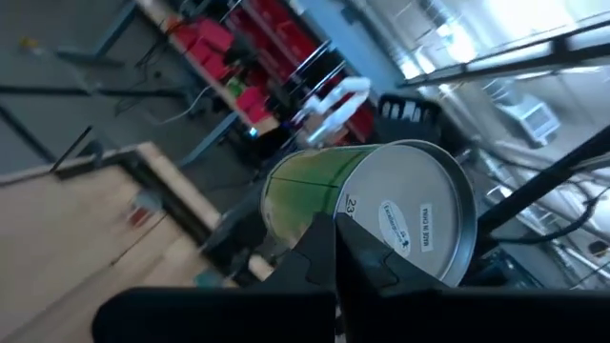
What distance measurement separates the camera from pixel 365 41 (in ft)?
14.750

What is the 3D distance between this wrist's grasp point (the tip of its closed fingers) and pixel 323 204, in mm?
14

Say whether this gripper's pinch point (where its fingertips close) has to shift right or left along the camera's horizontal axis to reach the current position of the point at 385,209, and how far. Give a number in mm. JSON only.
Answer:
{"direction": "right", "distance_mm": 23}

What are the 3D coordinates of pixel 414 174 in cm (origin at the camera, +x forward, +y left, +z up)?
(13.8, -4.8, 0.0)

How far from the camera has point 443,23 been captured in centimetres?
338.1

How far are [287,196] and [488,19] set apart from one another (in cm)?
370.9

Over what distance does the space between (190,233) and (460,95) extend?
4.394 metres

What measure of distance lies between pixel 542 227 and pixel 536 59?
14.270 ft

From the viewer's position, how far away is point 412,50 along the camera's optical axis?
435.0 centimetres

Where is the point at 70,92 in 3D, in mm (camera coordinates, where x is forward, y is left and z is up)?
(2192, 1702, 585)

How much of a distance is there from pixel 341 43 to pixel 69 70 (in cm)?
336.3

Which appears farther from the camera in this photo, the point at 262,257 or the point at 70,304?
the point at 262,257

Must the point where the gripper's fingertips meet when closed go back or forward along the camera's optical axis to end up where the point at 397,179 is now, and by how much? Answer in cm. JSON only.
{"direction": "forward", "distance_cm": 2.5}

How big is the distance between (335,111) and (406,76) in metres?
2.836

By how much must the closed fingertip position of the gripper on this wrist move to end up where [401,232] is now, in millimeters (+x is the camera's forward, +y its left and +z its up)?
(26, -32, -6)

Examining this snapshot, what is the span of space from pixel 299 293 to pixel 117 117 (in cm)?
289.9

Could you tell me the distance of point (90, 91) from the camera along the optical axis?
7.872 feet

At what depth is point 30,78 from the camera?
6.410 ft

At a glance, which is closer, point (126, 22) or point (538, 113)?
point (126, 22)

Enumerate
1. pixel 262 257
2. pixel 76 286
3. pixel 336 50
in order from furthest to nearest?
1. pixel 336 50
2. pixel 262 257
3. pixel 76 286

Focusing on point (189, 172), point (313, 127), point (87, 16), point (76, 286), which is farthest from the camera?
point (87, 16)

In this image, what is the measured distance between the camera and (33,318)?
0.444m

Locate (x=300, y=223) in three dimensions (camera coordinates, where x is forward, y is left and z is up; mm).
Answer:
(136, 3, -22)

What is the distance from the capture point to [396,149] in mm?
132

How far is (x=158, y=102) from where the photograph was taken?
125.29 inches

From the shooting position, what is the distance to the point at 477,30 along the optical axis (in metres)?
3.260

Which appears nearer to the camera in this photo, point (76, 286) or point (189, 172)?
point (76, 286)
